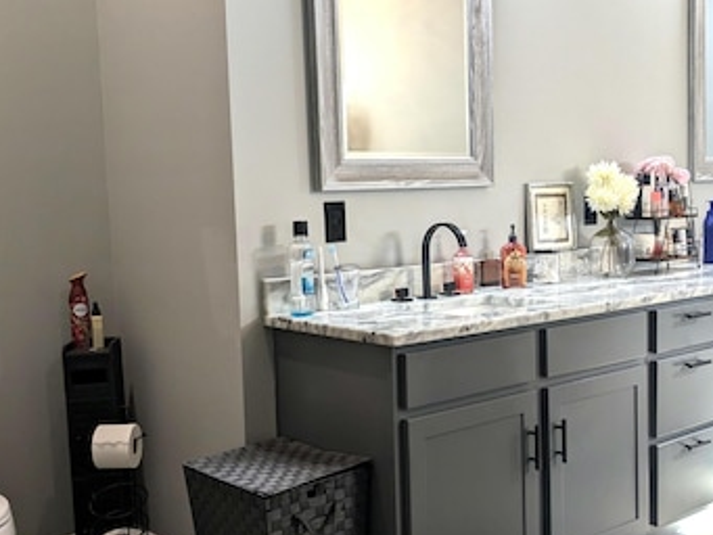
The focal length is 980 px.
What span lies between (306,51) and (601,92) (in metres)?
1.27

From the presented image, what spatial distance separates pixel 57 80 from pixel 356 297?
3.71 feet

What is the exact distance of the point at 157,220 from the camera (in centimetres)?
291

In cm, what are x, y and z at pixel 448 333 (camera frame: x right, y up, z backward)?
(22, -16, -231)

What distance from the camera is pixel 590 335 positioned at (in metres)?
2.66

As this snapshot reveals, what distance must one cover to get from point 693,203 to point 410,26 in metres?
1.54

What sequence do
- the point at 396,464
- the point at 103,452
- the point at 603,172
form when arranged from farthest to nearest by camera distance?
the point at 603,172 → the point at 103,452 → the point at 396,464

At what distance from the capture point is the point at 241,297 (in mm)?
2611

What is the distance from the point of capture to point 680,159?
12.4 feet

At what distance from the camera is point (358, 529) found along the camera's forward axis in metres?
2.32

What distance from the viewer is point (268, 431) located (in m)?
2.67

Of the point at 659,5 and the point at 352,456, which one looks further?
the point at 659,5

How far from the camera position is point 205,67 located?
265cm

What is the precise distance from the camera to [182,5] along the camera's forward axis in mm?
2727

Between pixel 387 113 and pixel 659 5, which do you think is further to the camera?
pixel 659 5

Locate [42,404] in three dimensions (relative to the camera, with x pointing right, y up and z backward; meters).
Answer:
(-0.94, -0.42, -3.03)

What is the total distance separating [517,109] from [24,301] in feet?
5.45

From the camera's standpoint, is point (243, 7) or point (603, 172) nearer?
point (243, 7)

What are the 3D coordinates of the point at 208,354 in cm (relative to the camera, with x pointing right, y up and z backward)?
(-41, -24, -274)

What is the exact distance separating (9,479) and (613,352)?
181cm

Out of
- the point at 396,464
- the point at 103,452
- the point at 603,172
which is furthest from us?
the point at 603,172

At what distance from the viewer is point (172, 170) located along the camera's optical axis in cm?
283

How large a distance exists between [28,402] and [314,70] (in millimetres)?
1314
